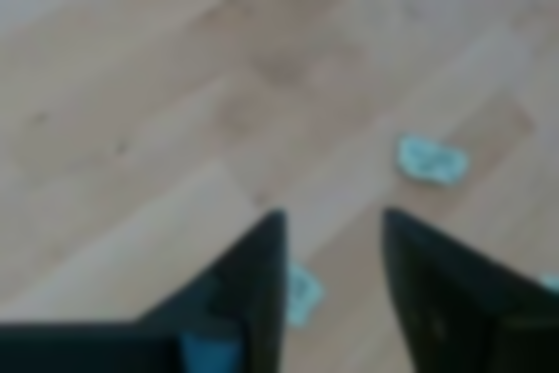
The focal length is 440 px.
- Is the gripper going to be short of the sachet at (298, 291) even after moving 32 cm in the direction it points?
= No
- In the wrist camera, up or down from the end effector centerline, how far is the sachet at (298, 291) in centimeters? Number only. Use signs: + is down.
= 12.9
